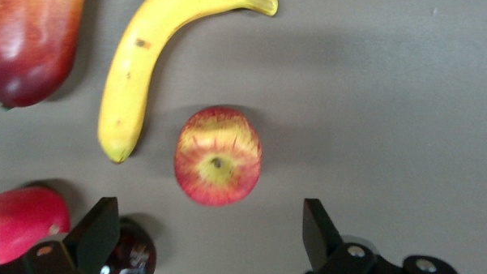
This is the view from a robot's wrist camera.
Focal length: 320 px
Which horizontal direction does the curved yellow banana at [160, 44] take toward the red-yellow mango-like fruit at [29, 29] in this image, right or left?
left
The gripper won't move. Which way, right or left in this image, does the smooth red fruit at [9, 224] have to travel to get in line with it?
right
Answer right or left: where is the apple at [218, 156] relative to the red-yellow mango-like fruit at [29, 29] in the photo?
right
